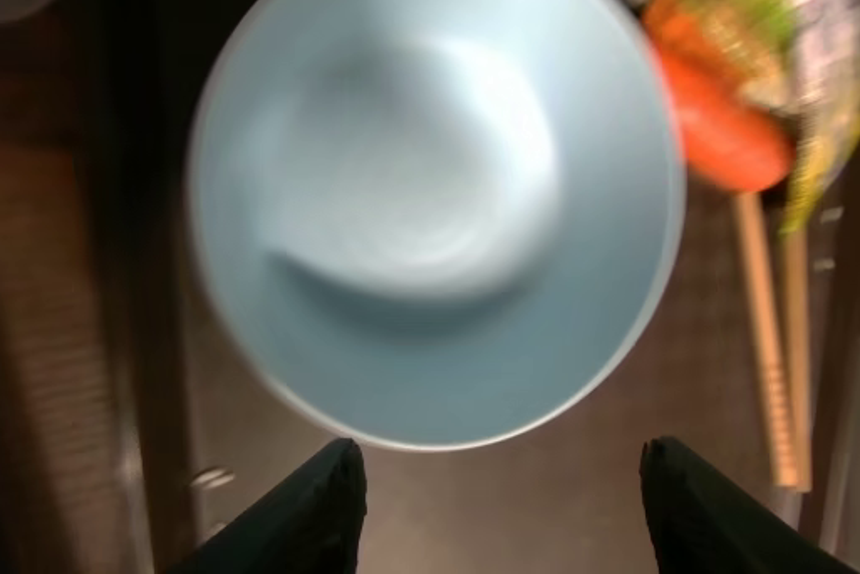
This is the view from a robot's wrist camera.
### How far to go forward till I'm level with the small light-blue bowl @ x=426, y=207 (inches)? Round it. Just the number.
3

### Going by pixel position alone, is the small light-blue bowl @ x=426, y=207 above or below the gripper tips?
above

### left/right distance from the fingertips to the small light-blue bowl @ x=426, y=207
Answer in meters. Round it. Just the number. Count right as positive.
-0.02

